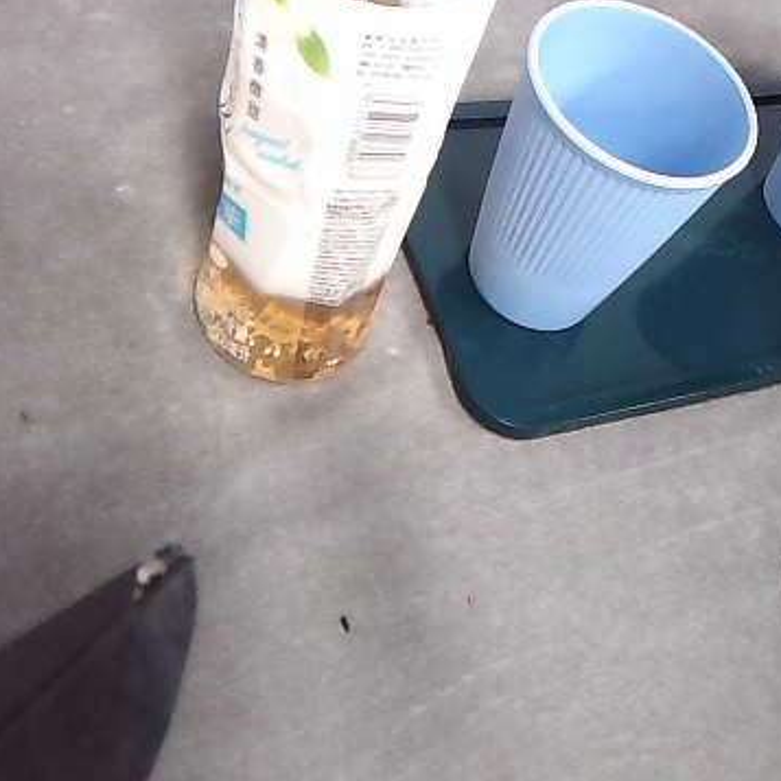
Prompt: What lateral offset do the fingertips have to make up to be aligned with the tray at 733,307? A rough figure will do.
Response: 10 cm right.

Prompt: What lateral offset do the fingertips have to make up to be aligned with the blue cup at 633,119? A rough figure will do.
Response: 5 cm right.

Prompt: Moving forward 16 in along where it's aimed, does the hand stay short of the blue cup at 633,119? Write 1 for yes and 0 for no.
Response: 0

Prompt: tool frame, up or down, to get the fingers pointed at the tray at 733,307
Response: Down.

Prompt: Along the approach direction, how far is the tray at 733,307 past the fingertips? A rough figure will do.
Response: About 31 cm.

